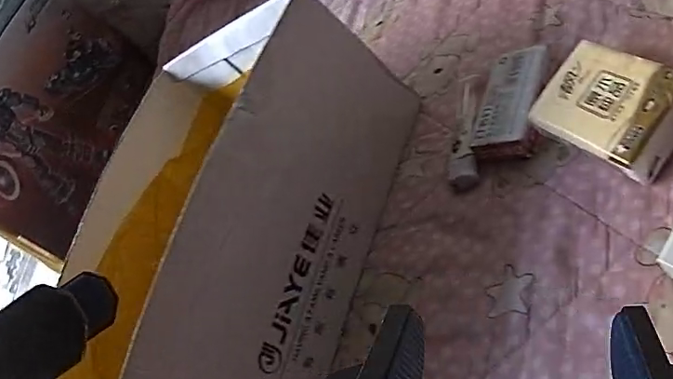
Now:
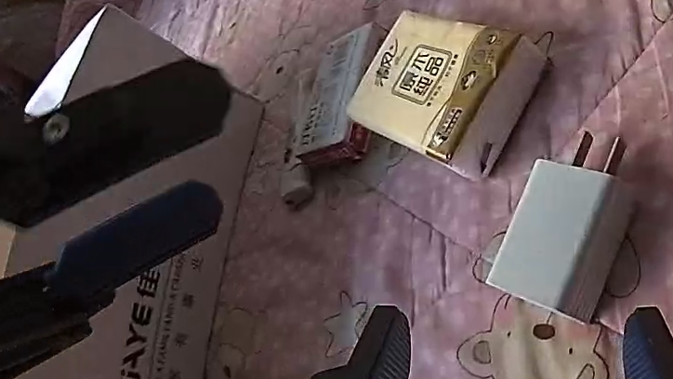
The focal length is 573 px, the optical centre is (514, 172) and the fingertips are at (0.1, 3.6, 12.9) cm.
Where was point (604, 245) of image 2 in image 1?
out of view
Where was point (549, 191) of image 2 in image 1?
out of view
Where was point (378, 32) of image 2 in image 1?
[551, 52]
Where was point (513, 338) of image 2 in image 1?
[666, 309]
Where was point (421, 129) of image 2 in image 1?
[605, 138]
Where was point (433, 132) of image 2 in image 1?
[617, 142]
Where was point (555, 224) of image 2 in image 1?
out of view
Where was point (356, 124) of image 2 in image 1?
[533, 127]
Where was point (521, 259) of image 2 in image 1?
out of view
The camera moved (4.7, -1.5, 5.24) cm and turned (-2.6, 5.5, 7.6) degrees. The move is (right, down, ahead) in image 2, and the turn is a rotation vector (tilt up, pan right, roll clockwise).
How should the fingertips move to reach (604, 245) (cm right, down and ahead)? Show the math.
Same point in image 1: out of view, so can't triangulate
Depth ≈ 16.1 cm
Right of the camera = (x - centre x) * depth / focal length = (604 - 514) * 16.1 / 573 = 2.5 cm
Down from the camera = (y - centre y) * depth / focal length = (245 - 172) * 16.1 / 573 = 2.1 cm
Offset = (right, down, depth) - fingertips = (2.5, 2.1, 16.1) - (0.1, 3.6, 12.9) = (2.4, -1.5, 3.2) cm
Between the fingers? no
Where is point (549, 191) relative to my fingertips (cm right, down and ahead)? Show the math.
Same point in image 1: out of view, so can't triangulate
Depth ≈ 17.0 cm
Right of the camera = (x - centre x) * depth / focal length = (549 - 514) * 17.0 / 573 = 1.0 cm
Down from the camera = (y - centre y) * depth / focal length = (191 - 172) * 17.0 / 573 = 0.6 cm
Offset = (right, down, depth) - fingertips = (1.0, 0.6, 17.0) - (0.1, 3.6, 12.9) = (0.9, -3.0, 4.1) cm
Between the fingers? no
